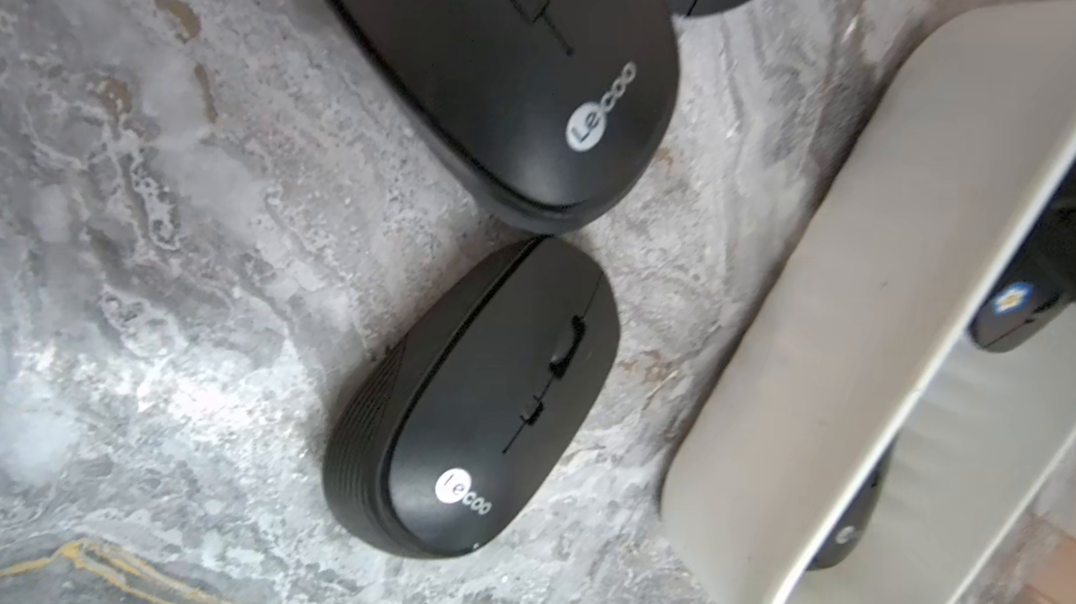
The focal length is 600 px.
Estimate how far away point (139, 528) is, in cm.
15.0
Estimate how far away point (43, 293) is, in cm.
12.1
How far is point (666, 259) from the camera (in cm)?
19.7
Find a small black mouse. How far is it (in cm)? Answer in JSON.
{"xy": [460, 420], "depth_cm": 14.8}
